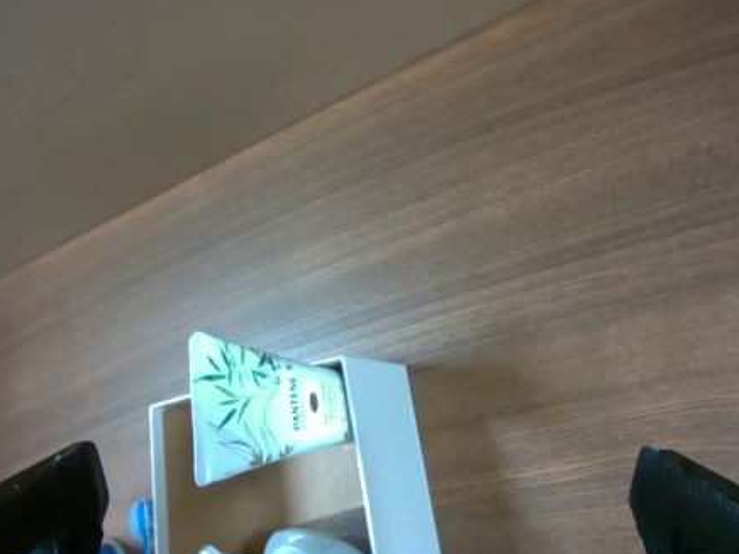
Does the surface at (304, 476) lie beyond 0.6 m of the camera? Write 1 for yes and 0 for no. 0
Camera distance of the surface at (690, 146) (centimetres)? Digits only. 39.0
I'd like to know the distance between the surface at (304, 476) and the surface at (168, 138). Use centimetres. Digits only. 35.8
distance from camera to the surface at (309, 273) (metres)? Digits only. 0.526
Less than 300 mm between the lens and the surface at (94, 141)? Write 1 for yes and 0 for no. 0
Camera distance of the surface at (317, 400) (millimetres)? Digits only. 346
